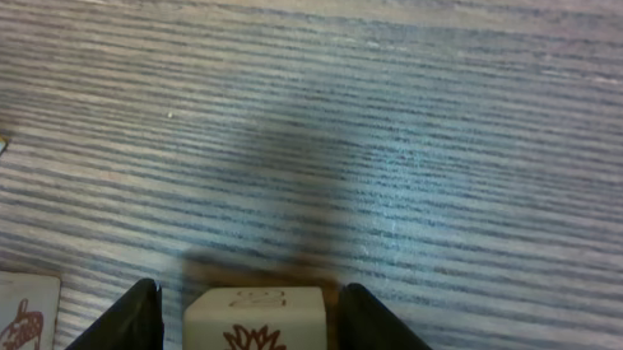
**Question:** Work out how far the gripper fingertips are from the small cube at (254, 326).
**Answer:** 11 mm

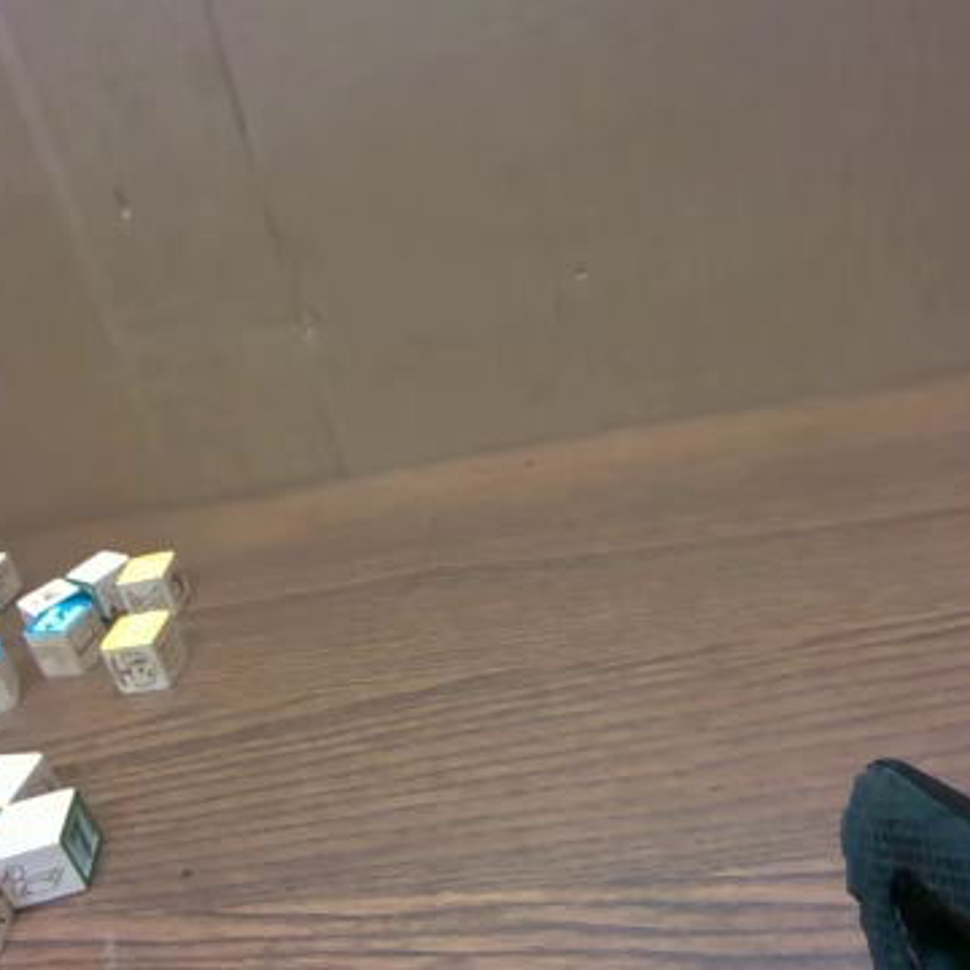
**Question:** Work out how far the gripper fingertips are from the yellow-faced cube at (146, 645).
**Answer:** 388 mm

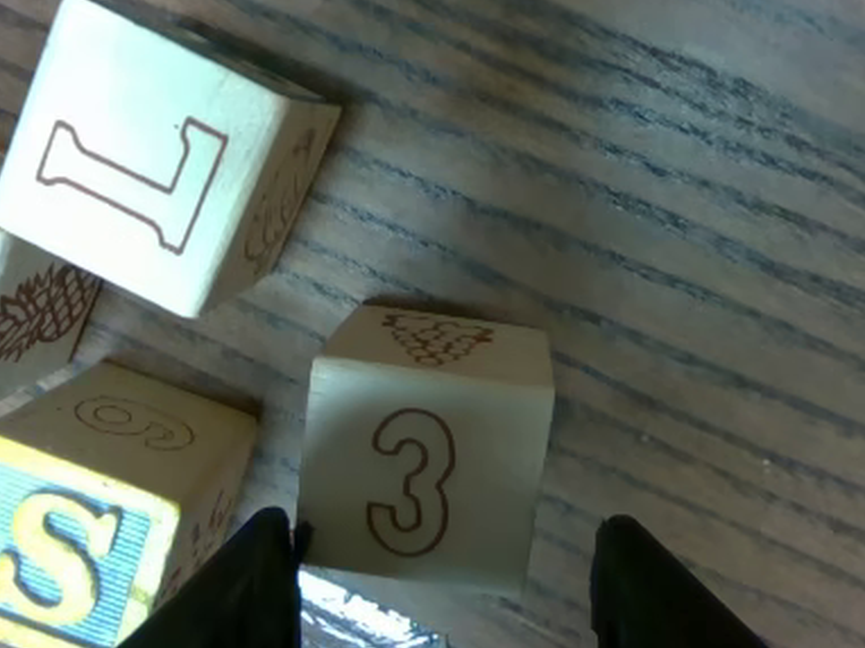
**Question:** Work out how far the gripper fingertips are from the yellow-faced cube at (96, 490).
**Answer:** 49 mm

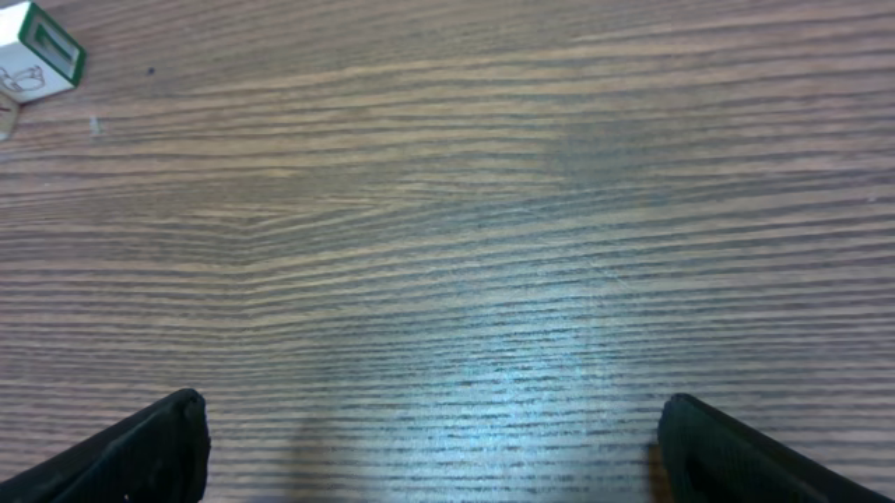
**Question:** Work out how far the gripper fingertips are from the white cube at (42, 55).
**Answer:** 252 mm

